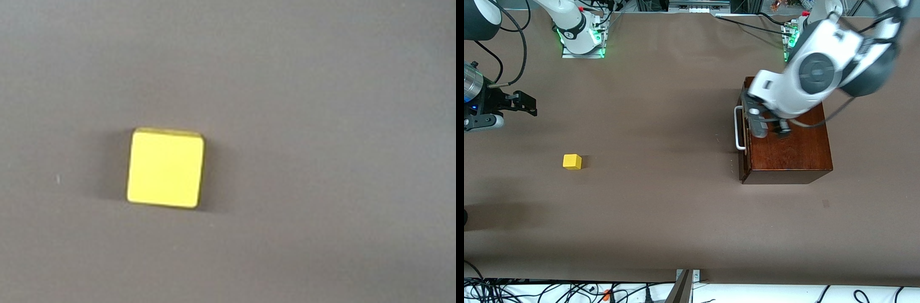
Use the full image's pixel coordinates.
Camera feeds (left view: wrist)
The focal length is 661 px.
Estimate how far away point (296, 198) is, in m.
0.510
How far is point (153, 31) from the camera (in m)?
0.485
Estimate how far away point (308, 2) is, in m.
0.477
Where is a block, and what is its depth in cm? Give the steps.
Location: (167, 170)
Edges: (128, 164), (204, 172)
Size in the image = √((204 - 128)² + (172 - 164)²) = 76 px
Physical size ≈ 5.3 cm
Depth = focal length × physical size / size in the image = 661 × 5.3 / 76 = 46.1 cm
